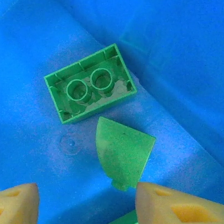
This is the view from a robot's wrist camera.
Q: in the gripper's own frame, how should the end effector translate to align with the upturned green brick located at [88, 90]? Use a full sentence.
Lining up the fingers on the upturned green brick located at [88, 90] means moving them 0 cm to the right and 3 cm up.
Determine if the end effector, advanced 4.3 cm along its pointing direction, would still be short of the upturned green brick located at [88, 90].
Yes.
